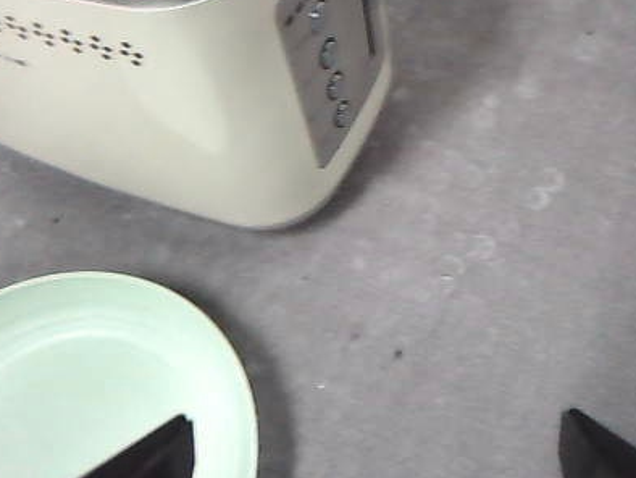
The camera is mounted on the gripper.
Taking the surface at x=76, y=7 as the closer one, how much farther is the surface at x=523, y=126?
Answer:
roughly 148 mm
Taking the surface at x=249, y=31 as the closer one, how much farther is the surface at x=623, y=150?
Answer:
roughly 123 mm
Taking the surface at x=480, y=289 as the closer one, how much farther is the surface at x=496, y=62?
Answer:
roughly 75 mm
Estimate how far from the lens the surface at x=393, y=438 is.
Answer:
roughly 340 mm
